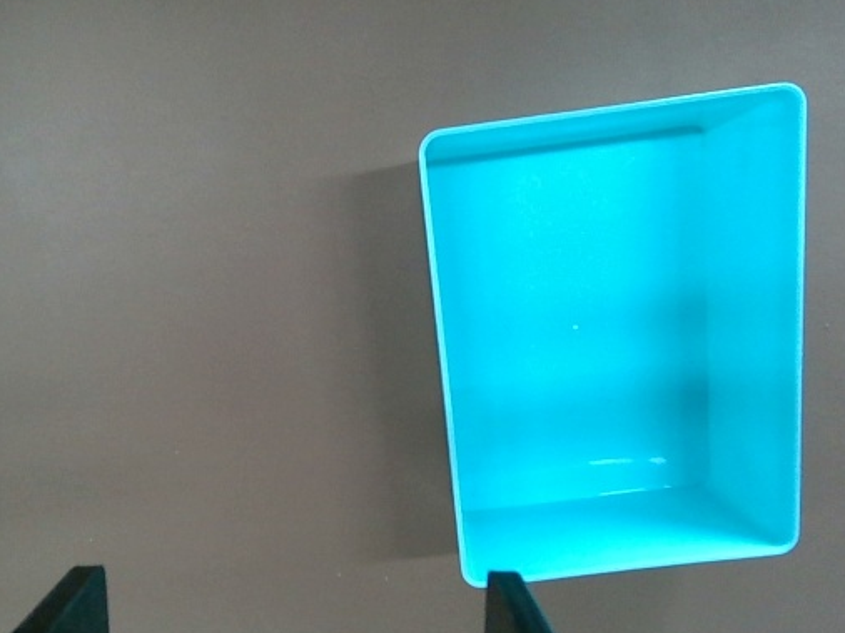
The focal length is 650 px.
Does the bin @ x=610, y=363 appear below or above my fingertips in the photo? The bin @ x=610, y=363 appears above the fingertips in the photo.
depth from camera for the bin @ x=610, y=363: The camera sees the bin at a depth of 53.3 centimetres.
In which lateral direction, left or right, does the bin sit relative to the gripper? To bring the tool in line with the bin, nudge it right.
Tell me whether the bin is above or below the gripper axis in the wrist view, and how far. Viewed through the wrist-mounted camera, the bin is displaced vertically from the gripper's boresight by 0.6 centimetres up.
